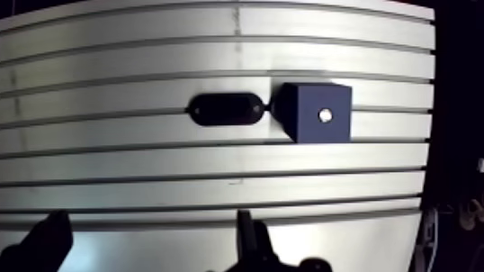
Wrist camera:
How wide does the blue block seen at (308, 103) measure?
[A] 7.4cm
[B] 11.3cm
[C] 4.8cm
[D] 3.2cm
A
